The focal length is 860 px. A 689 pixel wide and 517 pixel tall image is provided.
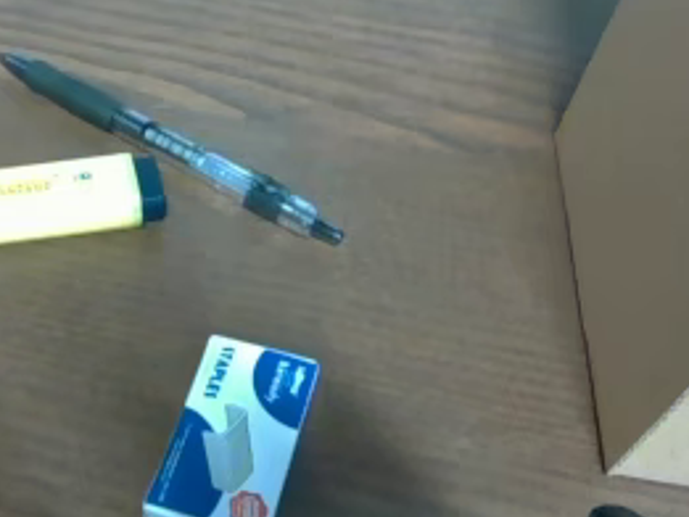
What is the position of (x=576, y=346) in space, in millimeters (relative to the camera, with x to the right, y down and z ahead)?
(66, 26, 272)

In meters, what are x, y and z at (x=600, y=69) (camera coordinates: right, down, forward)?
(0.079, -0.060, 0.293)

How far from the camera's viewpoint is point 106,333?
243 mm

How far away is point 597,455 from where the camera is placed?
0.822ft

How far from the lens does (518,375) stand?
0.261m

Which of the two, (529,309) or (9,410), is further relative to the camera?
(529,309)

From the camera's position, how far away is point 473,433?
247mm

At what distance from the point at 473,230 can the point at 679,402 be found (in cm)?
9.6

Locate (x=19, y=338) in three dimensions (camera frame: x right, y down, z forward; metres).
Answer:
(-0.093, 0.023, 0.236)

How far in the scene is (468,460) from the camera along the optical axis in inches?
9.49

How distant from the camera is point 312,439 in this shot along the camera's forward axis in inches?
9.26

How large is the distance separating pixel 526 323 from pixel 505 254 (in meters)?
0.026

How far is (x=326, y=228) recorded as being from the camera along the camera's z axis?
0.914ft

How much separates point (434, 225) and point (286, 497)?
109mm

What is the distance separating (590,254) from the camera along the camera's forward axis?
0.281 metres

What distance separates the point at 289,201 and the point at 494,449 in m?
0.097

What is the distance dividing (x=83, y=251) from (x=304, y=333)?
7.3 cm

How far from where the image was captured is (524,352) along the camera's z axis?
0.267 meters

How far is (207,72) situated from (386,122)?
0.069 meters

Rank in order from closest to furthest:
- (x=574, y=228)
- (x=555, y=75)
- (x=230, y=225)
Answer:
1. (x=230, y=225)
2. (x=574, y=228)
3. (x=555, y=75)

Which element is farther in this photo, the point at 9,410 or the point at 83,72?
the point at 83,72

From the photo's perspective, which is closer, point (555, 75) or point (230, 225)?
point (230, 225)

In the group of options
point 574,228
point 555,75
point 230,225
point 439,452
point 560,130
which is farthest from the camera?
point 555,75
